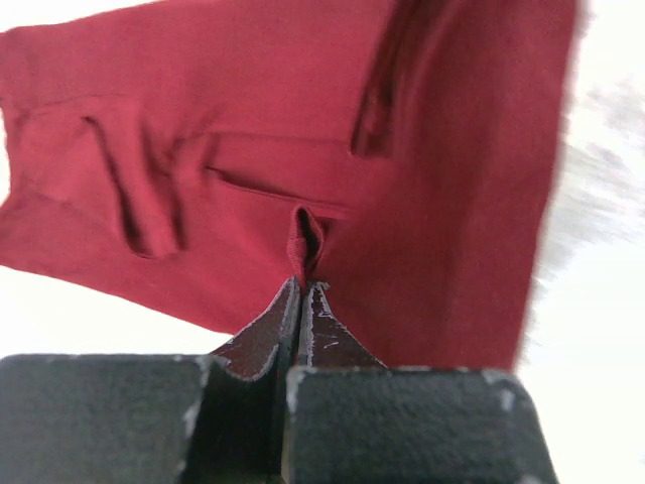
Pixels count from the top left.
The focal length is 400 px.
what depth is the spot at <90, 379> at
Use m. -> About 0.033 m from the camera.
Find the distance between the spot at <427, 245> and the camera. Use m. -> Approximately 0.218 m.
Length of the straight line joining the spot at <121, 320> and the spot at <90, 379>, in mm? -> approx 357 mm
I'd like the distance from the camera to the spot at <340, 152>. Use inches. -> Around 9.7 in.
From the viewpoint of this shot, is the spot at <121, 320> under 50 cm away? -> yes
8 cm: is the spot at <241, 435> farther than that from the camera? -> no
